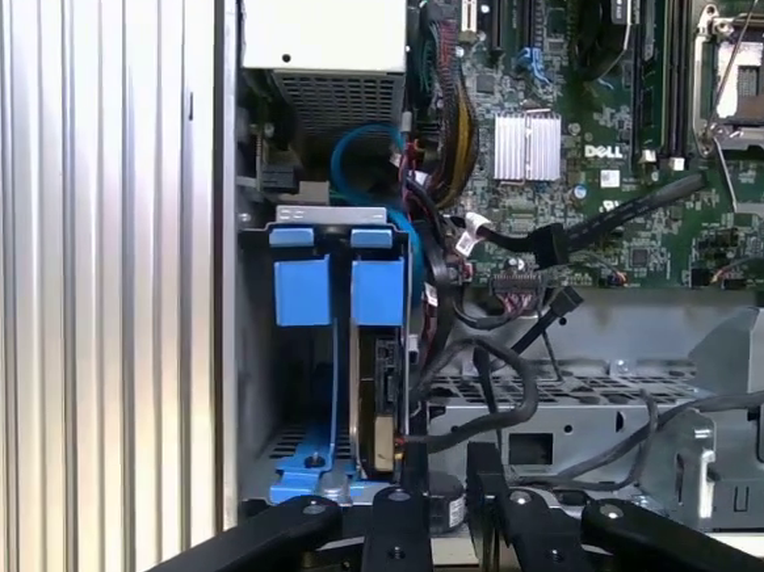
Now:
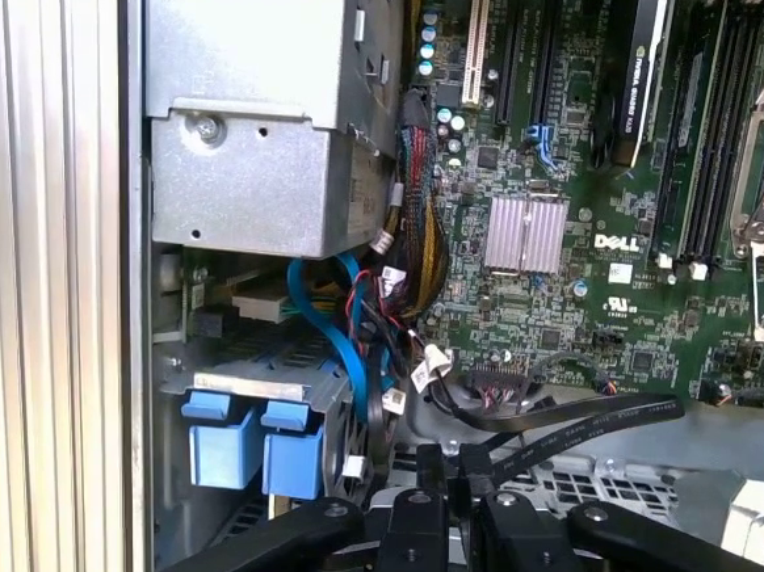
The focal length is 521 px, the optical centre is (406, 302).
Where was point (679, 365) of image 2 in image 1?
[670, 257]
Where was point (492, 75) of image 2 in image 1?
[485, 9]
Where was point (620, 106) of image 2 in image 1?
[608, 1]
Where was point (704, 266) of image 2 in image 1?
[681, 159]
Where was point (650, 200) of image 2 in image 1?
[626, 113]
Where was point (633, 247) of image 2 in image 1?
[617, 154]
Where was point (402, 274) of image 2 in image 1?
[427, 176]
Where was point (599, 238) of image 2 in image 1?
[588, 148]
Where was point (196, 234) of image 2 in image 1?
[286, 58]
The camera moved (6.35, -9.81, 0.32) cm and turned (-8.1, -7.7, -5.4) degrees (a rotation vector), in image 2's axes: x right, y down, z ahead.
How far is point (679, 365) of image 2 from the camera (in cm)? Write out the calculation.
In image 1: (670, 257)
Lens distortion: small
Without the rotation = (670, 257) rotated by (8.1, 7.7, 5.4) degrees = (779, 206)
Parallax in y = 206 − 365 = -159 px
Pixels from centre = 206 − 302 = -96 px
Depth = (focal length × move down − pixels from centre × move ahead) / parallax = (521 × (-9.81) − (-96) × 0.32) / (-159) = (-5111.01 − (-30.72)) / (-159) = -5080.29 / (-159) = 32.0 cm
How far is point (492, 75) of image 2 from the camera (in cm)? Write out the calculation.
In image 1: (485, 9)
Lens distortion: small
Without the rotation = (485, 9) rotated by (8.1, 7.7, 5.4) degrees = (606, -97)
Parallax in y = -97 − 75 = -172 px
Pixels from centre = -97 − 302 = -399 px
Depth = (focal length × move down − pixels from centre × move ahead) / parallax = (521 × (-9.81) − (-399) × 0.32) / (-172) = (-5111.01 − (-127.68)) / (-172) = -4983.33 / (-172) = 29.0 cm
